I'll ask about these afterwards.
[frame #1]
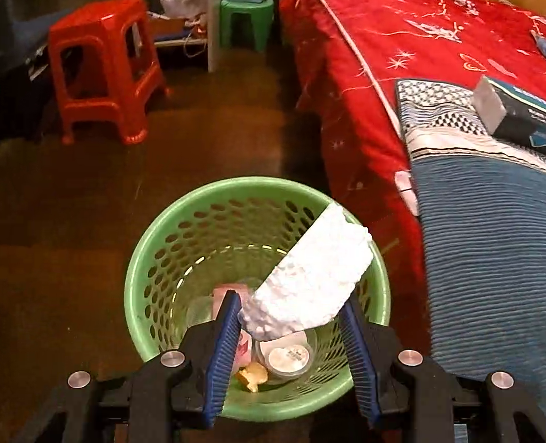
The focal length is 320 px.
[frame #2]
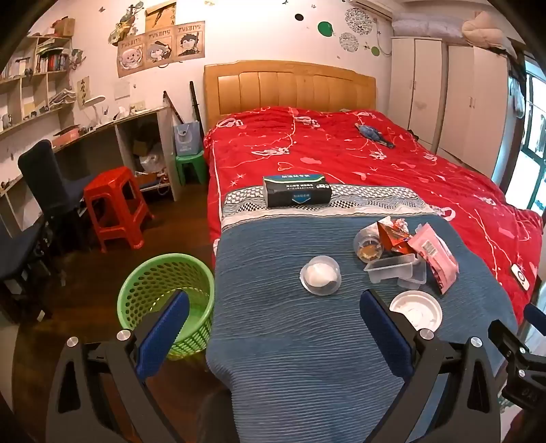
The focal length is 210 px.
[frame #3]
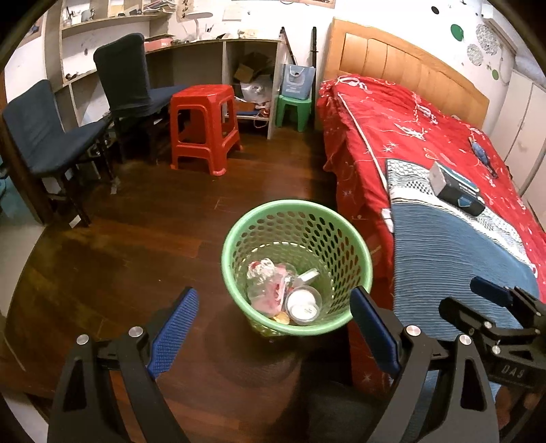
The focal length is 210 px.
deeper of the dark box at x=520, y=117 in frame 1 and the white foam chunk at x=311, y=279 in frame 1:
the dark box
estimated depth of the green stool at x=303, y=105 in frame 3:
1407 millimetres
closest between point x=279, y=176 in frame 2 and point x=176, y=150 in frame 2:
point x=279, y=176 in frame 2
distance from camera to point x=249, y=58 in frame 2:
1392 millimetres
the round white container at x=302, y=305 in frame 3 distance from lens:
478 millimetres
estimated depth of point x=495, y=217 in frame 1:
249 millimetres
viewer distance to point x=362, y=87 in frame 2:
1689 millimetres
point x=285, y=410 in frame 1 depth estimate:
240 millimetres
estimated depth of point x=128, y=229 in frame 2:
1057 millimetres
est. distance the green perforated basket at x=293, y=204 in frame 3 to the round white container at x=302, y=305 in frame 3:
238 millimetres
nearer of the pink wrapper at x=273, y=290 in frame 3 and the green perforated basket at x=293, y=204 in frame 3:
the green perforated basket
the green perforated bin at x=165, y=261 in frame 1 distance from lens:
359 millimetres
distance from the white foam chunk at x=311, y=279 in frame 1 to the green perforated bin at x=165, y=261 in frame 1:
288 millimetres
